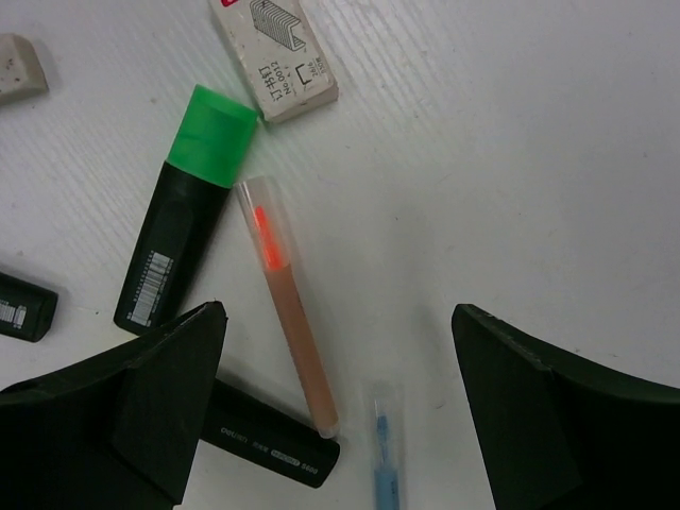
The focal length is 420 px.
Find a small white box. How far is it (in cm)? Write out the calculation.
Location: (274, 45)
Endpoints: (241, 64), (311, 31)
Span in pixels = sqrt((311 - 241)^2 + (64 - 31)^2) = 77 px
True span: about 2.8 cm
Distance from the camera = focal length * true span / span in pixels = 420 * 2.8 / 77 = 15.3 cm
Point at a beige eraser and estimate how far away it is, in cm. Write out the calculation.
Location: (22, 77)
Endpoints: (23, 38), (23, 98)
Span in pixels = 98 - 38 = 60 px
True span: about 2.2 cm
Distance from the camera = focal length * true span / span in pixels = 420 * 2.2 / 60 = 15.4 cm
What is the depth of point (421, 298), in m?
0.184
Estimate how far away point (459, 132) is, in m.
0.172
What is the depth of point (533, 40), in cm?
16.7
